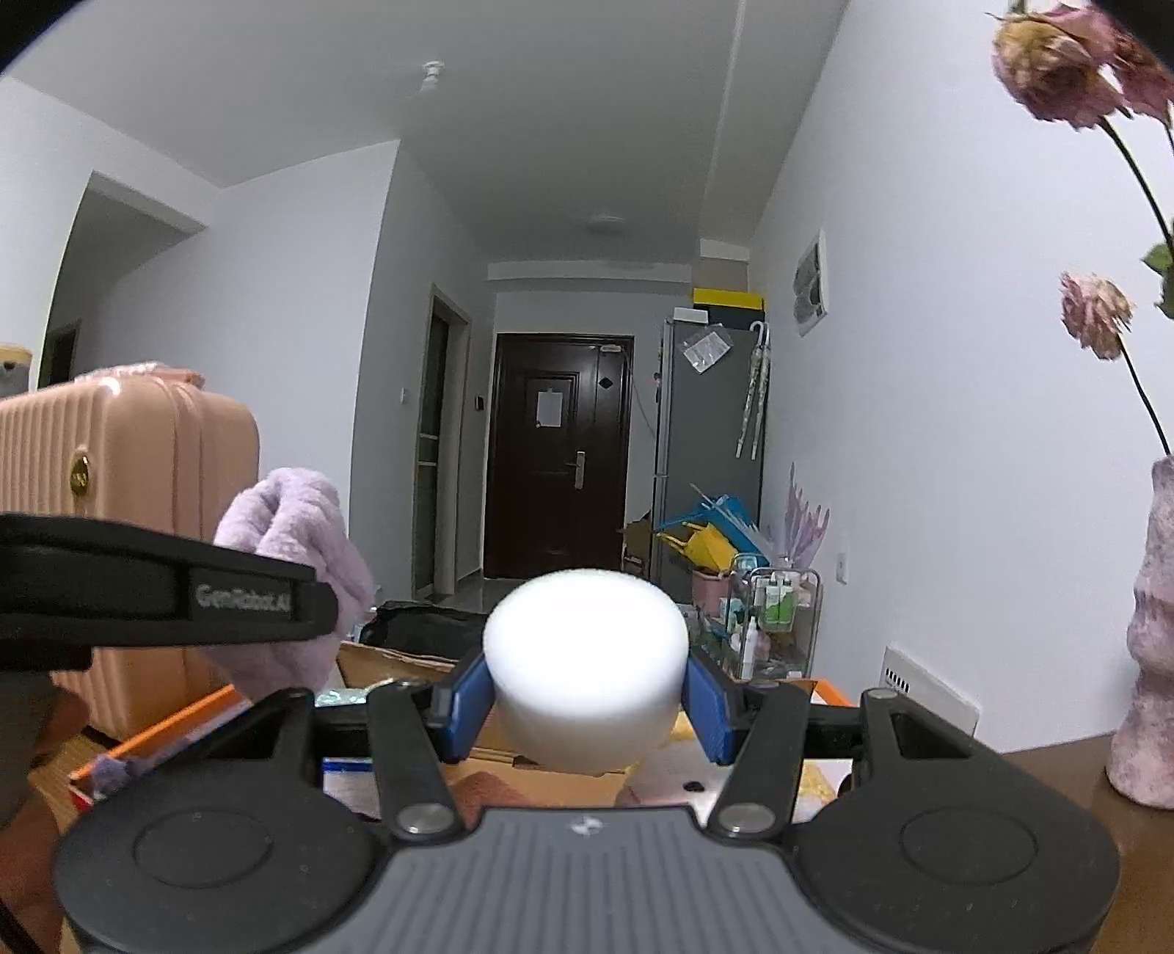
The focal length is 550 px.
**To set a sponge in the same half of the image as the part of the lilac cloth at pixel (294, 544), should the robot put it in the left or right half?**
left

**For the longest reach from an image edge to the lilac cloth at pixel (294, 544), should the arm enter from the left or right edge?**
right

